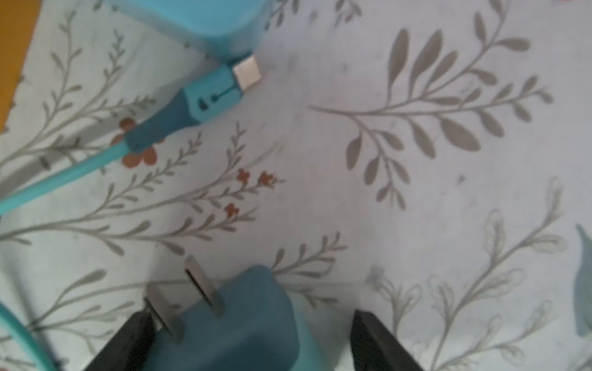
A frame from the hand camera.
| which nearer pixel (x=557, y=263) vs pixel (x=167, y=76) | pixel (x=167, y=76) |
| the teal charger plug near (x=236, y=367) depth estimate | 74 millimeters |
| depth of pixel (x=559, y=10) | 94 millimeters |
